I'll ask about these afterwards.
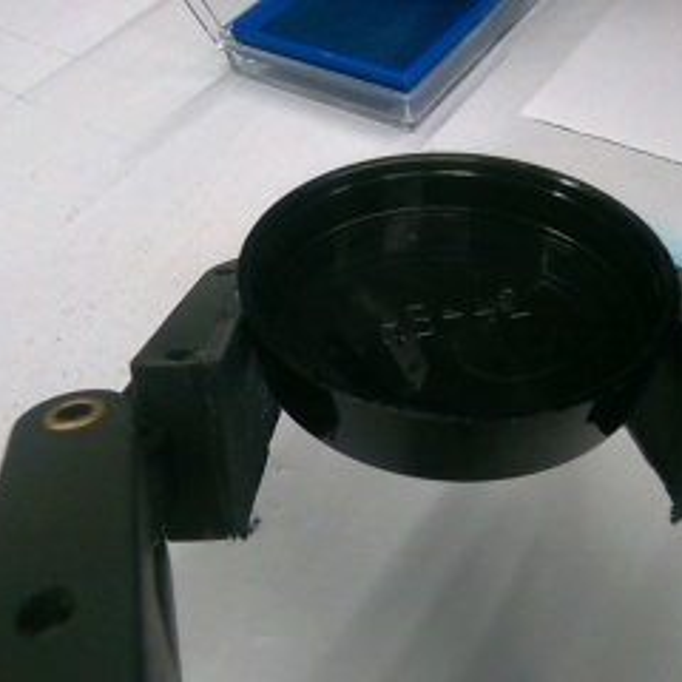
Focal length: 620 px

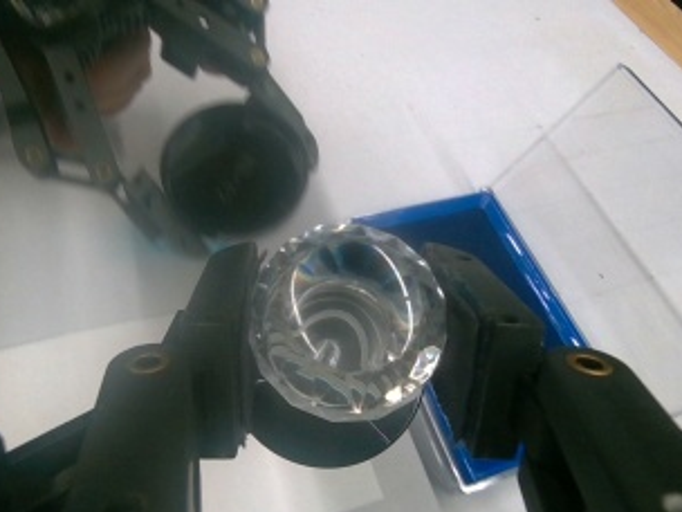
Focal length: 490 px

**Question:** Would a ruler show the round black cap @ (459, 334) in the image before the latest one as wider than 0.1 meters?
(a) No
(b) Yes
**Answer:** (a) No

